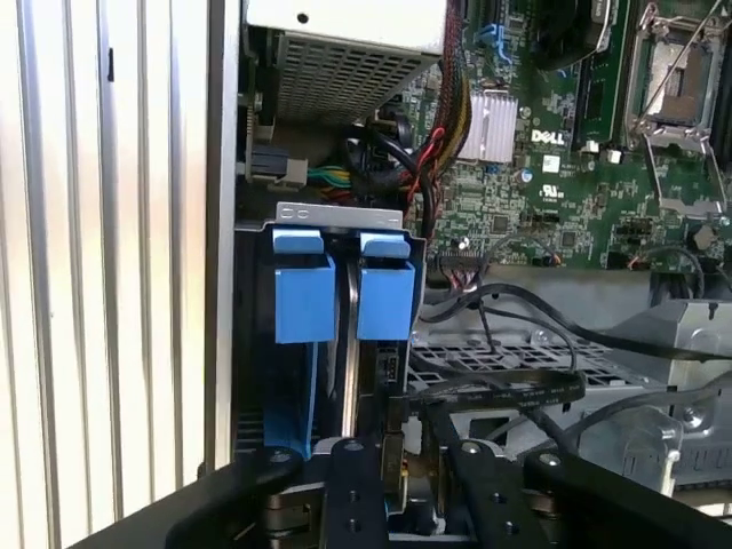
| measured depth of point (232,144) | 13cm |
| point (142,491) camera distance | 29cm |
| extra depth of point (588,327) over point (176,229) | 9cm |
| estimated 3D distance, point (232,144) to point (158,223) | 17cm |
